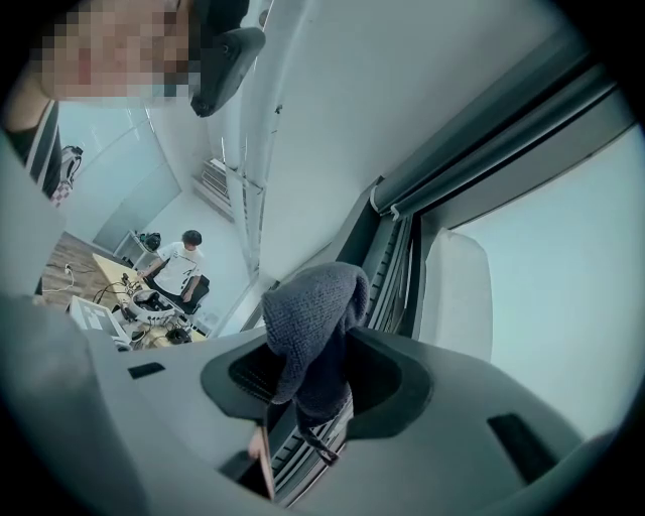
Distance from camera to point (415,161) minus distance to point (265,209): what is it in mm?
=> about -455 millimeters
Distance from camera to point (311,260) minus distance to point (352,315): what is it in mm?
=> about 694 millimeters
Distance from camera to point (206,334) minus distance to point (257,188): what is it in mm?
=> about 1436 millimeters
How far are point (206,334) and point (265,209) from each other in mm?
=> about 3080 millimeters
